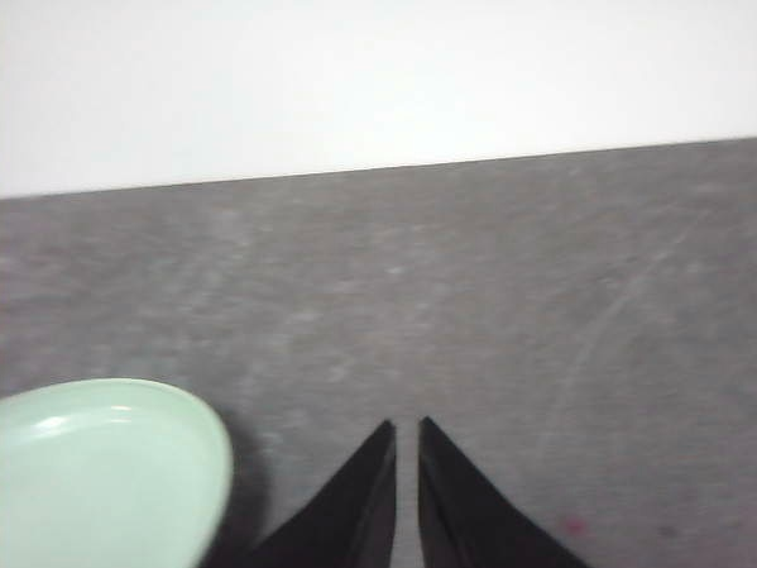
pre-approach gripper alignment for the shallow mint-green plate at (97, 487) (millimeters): 158 left and 124 down
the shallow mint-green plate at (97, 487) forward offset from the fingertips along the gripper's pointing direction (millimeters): 136
